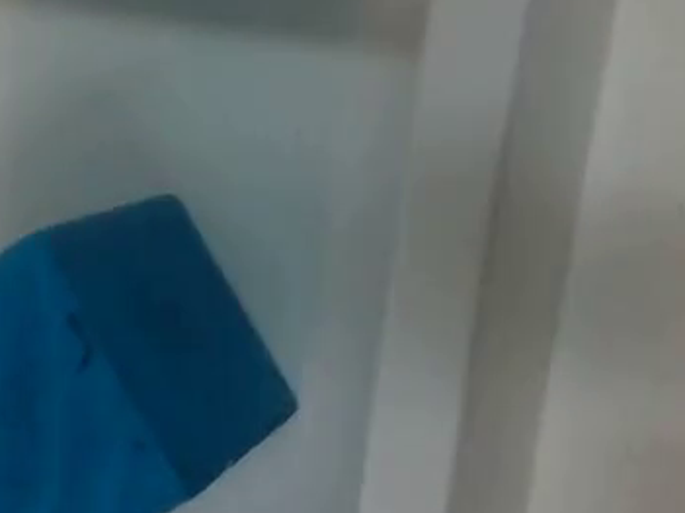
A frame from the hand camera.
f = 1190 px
**i need the depth for pixel (79, 236)
Answer in a sentence.**
From the lens, pixel (79, 236) is about 19.8 cm away.

**What's the camera's distance to pixel (34, 28)? Answer in a sentence.**
Pixel (34, 28) sits 25.5 cm from the camera.

**Let me know the depth of the blue block at pixel (69, 393). Answer in a sentence.**
Along the camera's viewing axis, the blue block at pixel (69, 393) is 18.8 cm out.

